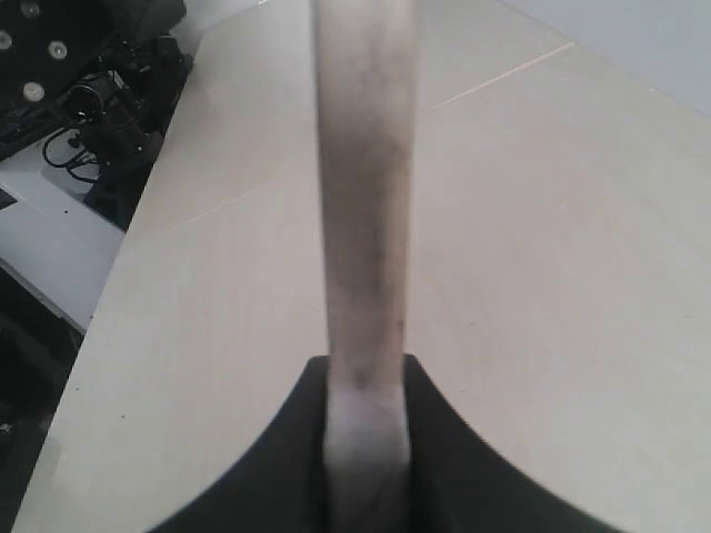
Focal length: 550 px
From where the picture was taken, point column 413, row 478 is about 84 mm away.
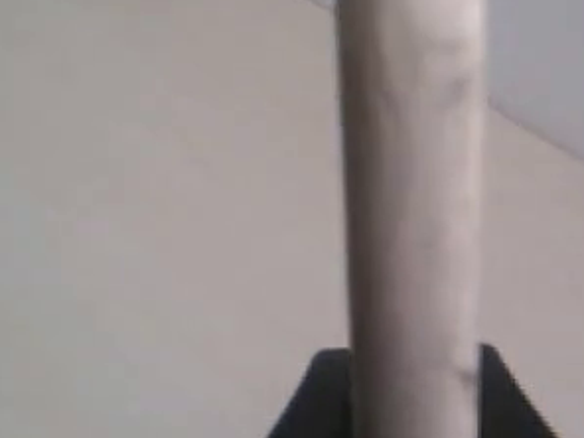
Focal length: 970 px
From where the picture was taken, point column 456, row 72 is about 73 mm away.
